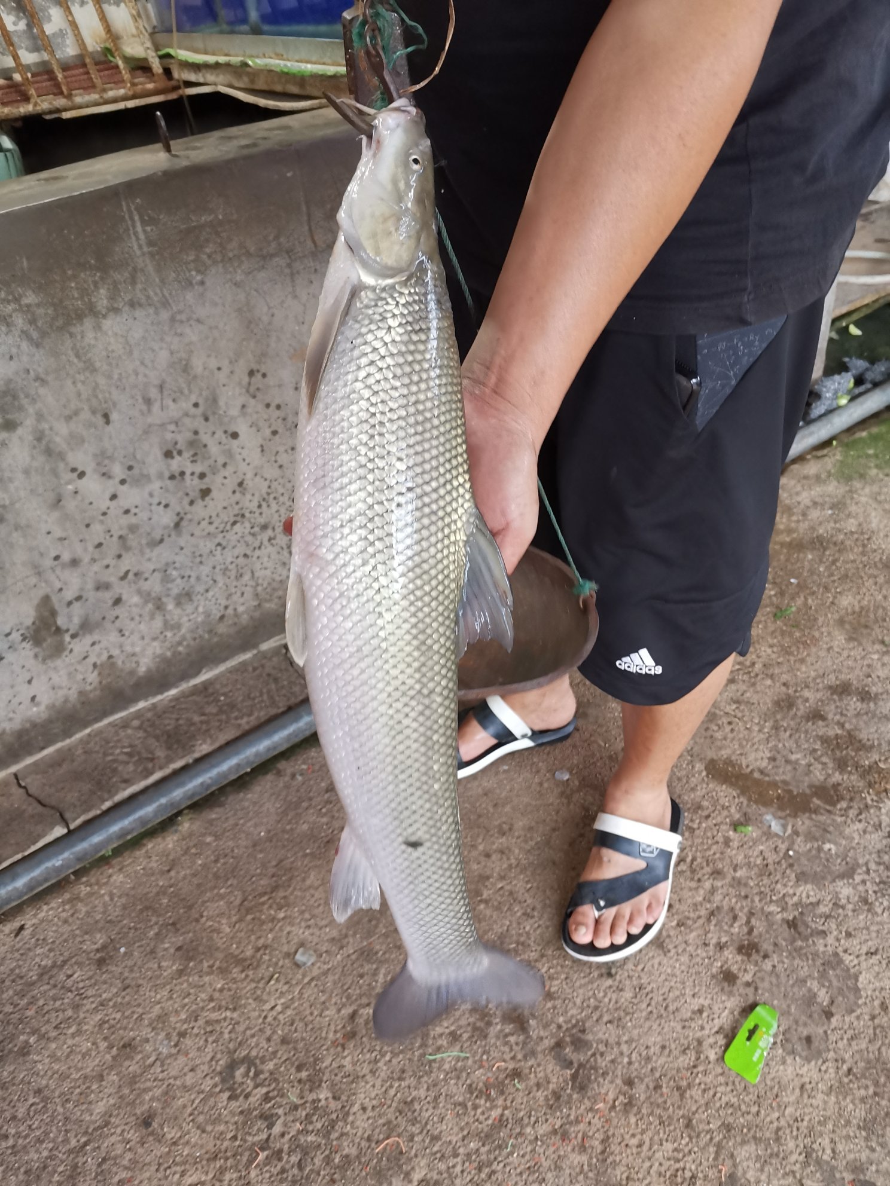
I need the actual distance from the flip-flop sandal located at [629, 883] to the black adidas shorts located at [674, 494], not the on-screen one.
[A] 32.6 inches
[B] 85.0 inches
[C] 52.6 inches
[D] 20.2 inches
D

Where along the depth axis is the black adidas shorts located at [674, 494], counting from the camera?
[A] 36.5 inches
[B] 7.7 inches
[C] 16.8 inches
[D] 79.4 inches
A

Can you tell whether the flip-flop sandal located at [629, 883] is broader than 1.9 inches?
[A] No
[B] Yes
B

